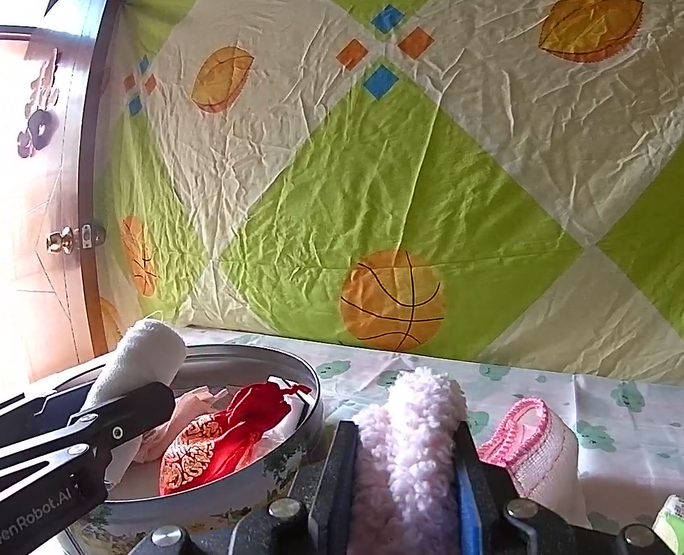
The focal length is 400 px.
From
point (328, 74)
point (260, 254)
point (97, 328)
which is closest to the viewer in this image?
point (328, 74)

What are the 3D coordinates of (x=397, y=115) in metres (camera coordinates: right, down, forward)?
(0.064, -0.209, 0.471)

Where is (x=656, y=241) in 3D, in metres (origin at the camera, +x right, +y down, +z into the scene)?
(0.367, -0.057, 0.358)

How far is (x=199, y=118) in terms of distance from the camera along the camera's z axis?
2.068 feet

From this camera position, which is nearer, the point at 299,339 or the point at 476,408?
the point at 476,408

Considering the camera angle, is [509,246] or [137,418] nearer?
[137,418]

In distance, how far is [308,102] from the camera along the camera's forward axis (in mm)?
527

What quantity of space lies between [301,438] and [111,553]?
0.14 meters

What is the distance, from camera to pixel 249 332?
0.68 meters

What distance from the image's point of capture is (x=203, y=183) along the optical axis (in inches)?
25.25

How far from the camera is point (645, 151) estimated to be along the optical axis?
338 millimetres

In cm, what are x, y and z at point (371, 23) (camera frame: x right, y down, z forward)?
(2.6, -35.9, 46.9)

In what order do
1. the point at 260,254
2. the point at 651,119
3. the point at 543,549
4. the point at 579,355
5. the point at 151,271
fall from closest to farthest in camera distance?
the point at 543,549
the point at 651,119
the point at 579,355
the point at 260,254
the point at 151,271

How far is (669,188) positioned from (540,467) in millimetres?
379

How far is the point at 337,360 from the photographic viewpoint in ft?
1.78

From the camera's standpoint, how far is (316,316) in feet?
1.92

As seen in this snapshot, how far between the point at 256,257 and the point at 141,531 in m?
0.48

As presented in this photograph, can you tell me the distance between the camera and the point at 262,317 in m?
0.64

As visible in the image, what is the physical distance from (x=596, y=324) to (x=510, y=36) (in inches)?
14.97

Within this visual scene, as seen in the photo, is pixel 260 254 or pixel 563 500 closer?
pixel 563 500

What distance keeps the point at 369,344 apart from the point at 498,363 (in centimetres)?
18.4

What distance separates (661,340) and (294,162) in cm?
55.4

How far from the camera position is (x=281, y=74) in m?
0.54
